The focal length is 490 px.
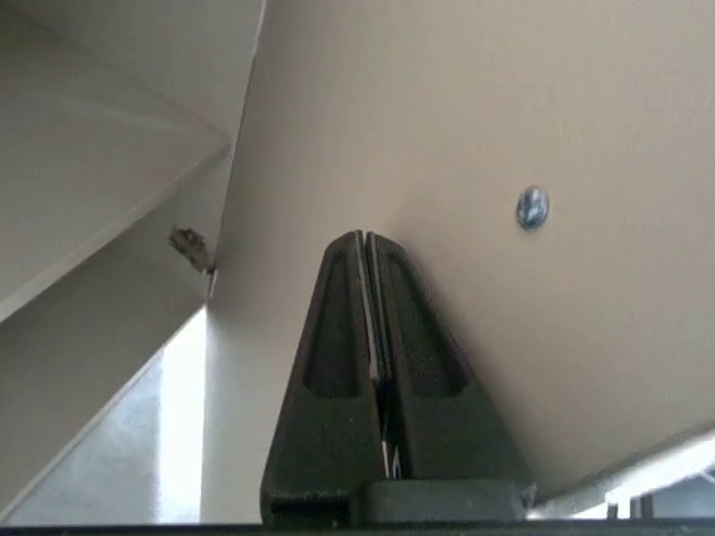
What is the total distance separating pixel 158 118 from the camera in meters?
0.424

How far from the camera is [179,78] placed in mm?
433

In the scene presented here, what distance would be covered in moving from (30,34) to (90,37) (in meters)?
0.050

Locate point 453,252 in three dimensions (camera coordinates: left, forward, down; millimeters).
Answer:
(-22, 112, -4)

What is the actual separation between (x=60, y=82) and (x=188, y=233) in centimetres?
19.9

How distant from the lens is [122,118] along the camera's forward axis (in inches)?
15.70

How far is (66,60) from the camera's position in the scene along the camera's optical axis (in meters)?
0.418

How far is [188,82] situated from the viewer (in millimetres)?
433

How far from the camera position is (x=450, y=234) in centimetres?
11.4

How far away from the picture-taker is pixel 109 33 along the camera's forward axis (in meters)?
0.424

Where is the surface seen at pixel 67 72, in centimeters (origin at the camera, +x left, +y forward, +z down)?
(25.2, 40.8, -17.1)

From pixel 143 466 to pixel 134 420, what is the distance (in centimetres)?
5.9

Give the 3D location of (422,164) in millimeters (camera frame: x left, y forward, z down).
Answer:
(-17, 129, -27)

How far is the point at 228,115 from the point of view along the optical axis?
44.4 cm

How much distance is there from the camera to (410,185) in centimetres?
13.4
